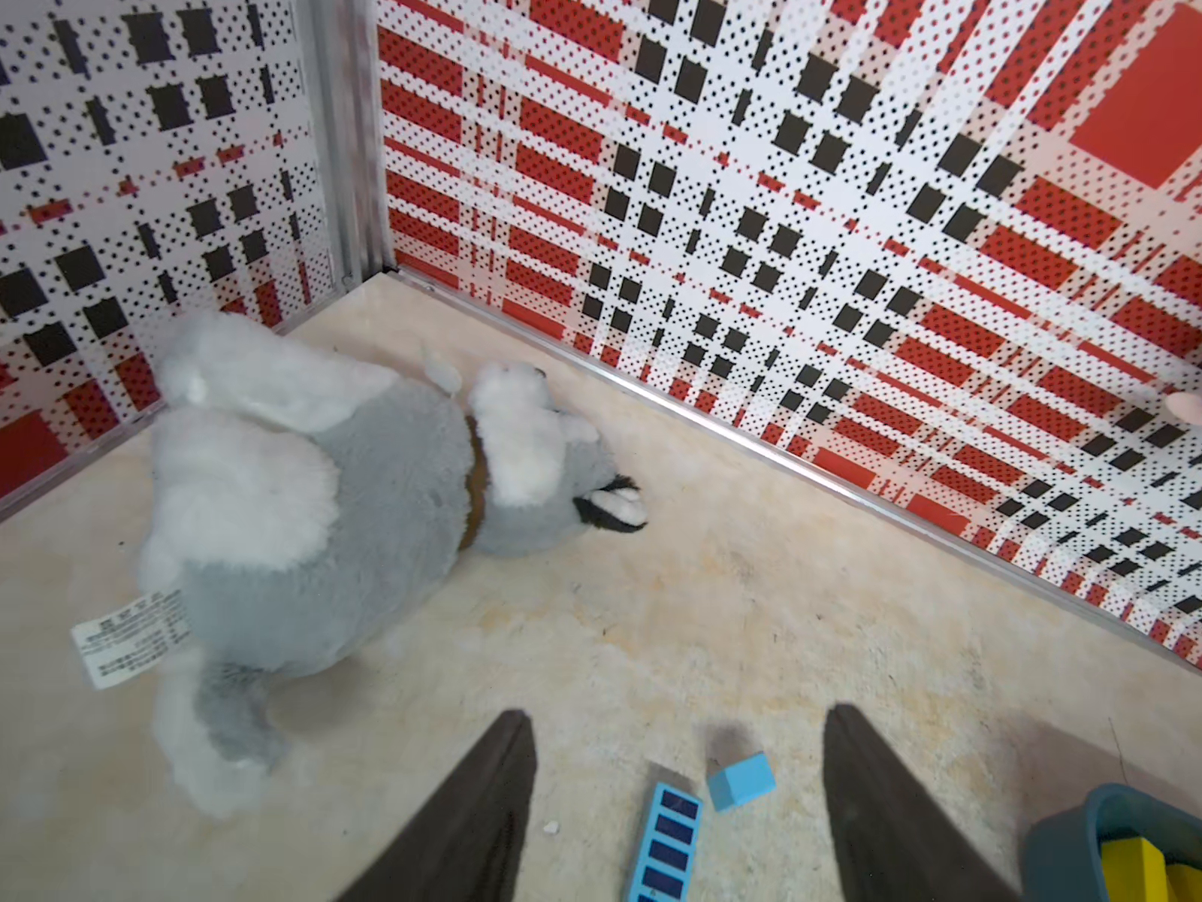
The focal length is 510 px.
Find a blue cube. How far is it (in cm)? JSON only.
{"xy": [740, 780], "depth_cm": 28.2}
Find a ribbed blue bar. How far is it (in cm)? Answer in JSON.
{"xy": [665, 845], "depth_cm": 26.3}
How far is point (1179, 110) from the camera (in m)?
0.306
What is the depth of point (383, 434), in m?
0.249
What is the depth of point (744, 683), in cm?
34.9
